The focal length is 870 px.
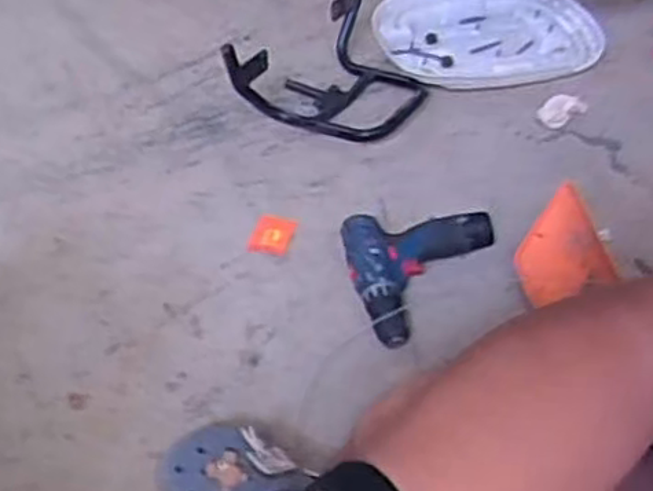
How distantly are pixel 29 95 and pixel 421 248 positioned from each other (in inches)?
26.68

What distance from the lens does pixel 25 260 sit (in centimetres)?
110.2

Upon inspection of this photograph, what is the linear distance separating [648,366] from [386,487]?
12.4 centimetres

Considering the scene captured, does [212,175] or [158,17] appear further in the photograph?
[158,17]

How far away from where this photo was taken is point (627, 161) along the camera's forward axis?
49.91 inches

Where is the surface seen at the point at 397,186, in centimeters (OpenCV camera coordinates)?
(10.0, -8.3, 121.1)

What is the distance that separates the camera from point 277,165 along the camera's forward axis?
4.070ft

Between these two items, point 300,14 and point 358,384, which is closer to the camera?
point 358,384

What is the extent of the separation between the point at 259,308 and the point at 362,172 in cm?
29.0

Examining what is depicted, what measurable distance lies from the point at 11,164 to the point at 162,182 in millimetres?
227

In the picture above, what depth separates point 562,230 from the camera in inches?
42.60

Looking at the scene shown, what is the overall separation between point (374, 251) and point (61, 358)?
38.9 centimetres

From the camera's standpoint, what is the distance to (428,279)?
107.2 cm

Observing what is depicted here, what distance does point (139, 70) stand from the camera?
1430mm

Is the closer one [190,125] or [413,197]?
[413,197]

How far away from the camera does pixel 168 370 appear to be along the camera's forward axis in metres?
0.98

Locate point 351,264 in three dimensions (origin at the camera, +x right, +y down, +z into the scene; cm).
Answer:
(3.0, 2.3, 105.5)

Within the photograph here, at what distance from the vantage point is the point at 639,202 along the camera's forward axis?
1.19 meters

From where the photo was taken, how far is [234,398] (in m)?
0.97

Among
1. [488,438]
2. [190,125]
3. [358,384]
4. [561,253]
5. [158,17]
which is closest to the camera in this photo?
[488,438]

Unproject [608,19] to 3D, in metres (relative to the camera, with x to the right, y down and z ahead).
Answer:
(0.484, -0.388, 1.497)

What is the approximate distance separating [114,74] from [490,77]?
2.001 feet

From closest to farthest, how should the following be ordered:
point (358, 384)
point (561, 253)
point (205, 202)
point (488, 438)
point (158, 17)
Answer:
point (488, 438) → point (358, 384) → point (561, 253) → point (205, 202) → point (158, 17)
